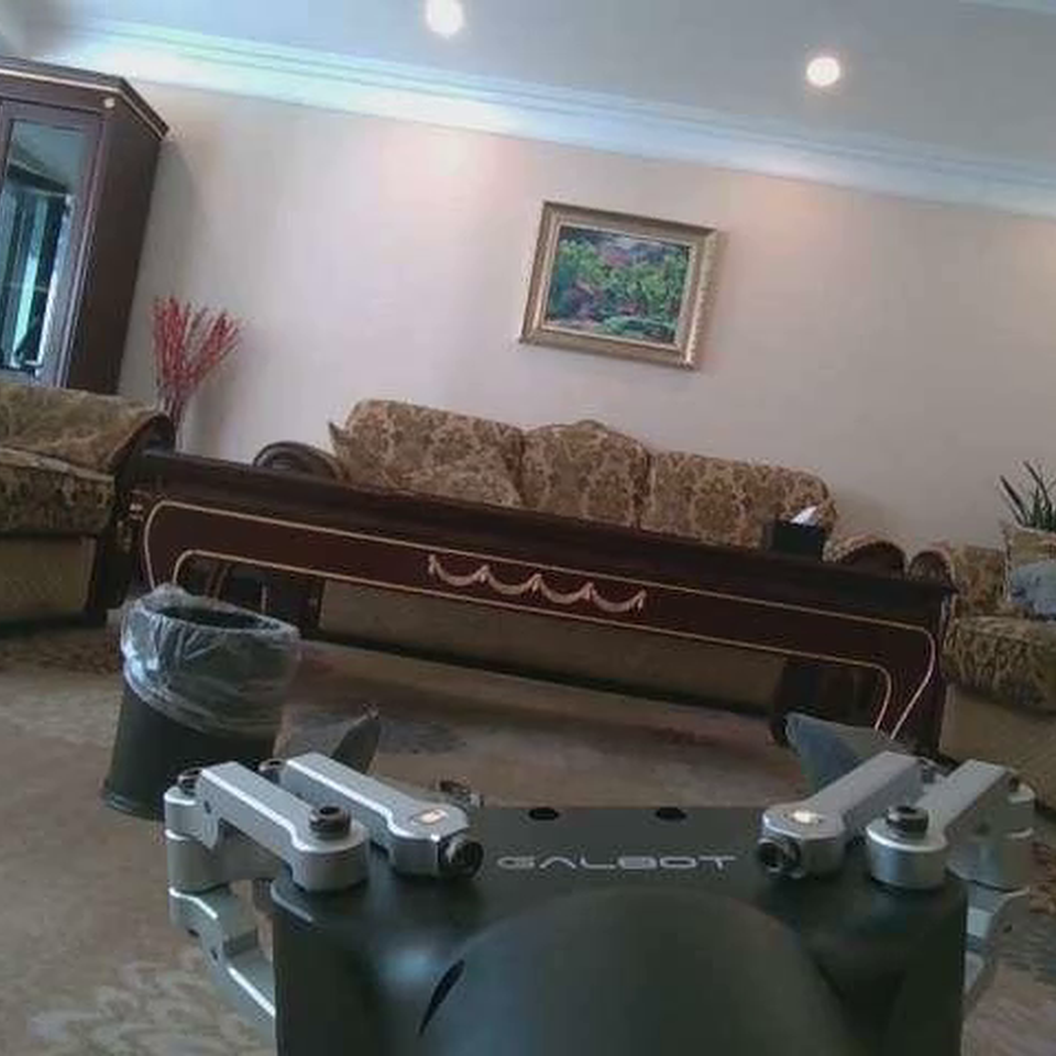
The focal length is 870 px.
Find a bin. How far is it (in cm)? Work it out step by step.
Location: (192, 698)
Edges: (122, 697), (282, 714)
Size in the image = √((282 - 122)² + (714 - 697)²) = 161 px
Actual size ≈ 21.1 cm
Depth = focal length × actual size / size in the image = 870 × 21.1 / 161 = 114.0 cm
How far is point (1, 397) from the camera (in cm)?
246.2
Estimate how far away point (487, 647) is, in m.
2.93
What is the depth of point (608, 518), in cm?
345.6
